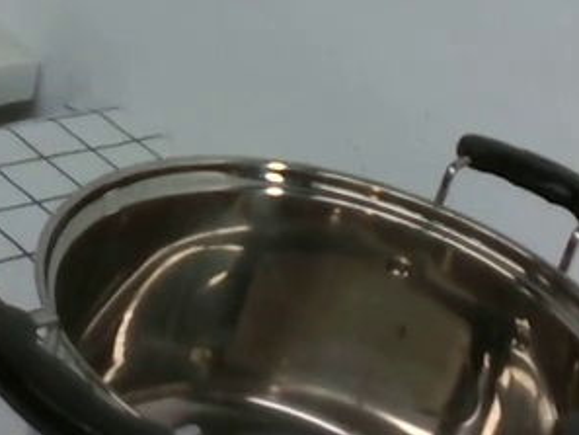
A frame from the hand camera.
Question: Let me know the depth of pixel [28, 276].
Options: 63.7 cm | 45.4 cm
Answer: 63.7 cm

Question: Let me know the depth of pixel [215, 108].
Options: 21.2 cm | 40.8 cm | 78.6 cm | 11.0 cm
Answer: 78.6 cm

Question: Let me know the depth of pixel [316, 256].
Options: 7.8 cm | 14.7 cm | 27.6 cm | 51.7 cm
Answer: 51.7 cm

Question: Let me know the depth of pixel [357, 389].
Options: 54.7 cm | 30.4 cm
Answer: 54.7 cm

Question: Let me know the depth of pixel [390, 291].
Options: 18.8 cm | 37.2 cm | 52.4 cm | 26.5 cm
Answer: 52.4 cm

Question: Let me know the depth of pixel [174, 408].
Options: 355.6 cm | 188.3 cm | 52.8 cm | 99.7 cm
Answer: 52.8 cm

